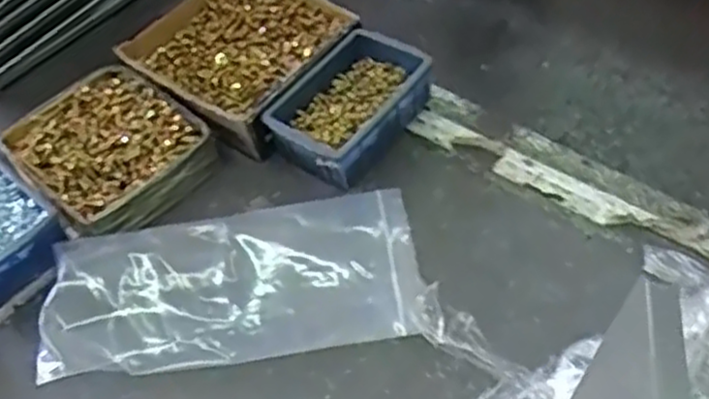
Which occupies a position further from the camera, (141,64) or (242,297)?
(141,64)

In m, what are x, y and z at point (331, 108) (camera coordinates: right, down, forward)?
(-0.022, -0.086, 0.719)

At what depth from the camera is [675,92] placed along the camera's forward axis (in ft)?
2.350

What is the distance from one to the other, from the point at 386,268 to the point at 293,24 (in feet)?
1.082

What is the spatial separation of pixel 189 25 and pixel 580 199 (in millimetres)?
459

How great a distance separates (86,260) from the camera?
63.3 cm

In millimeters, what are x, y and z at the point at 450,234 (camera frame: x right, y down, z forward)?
(81, 30, 635)

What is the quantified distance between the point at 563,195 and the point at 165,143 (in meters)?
0.364

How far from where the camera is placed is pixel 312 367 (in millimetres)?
570

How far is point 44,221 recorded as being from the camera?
2.115 feet

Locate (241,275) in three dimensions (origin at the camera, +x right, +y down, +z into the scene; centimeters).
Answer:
(-9.4, 6.3, 62.7)

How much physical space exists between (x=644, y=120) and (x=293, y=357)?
0.388 metres

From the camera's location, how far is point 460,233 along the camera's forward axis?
2.085ft

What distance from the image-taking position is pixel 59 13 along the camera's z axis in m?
0.865

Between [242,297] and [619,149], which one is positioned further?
[619,149]

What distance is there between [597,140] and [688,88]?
113 mm

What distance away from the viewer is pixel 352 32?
0.738 metres

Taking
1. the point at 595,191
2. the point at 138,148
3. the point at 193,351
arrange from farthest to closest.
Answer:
the point at 138,148
the point at 595,191
the point at 193,351

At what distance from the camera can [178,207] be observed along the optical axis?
0.699m

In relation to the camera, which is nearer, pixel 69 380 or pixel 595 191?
pixel 69 380

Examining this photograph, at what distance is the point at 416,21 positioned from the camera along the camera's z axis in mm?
844

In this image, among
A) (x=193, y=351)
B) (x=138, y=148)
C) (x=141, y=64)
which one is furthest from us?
(x=141, y=64)

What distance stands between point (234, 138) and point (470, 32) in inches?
11.64
